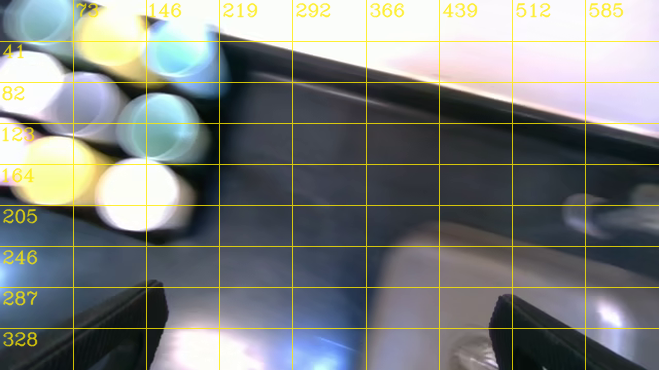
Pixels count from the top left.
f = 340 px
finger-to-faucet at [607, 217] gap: 401 mm
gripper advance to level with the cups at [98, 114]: 297 mm
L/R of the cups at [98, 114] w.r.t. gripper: Left
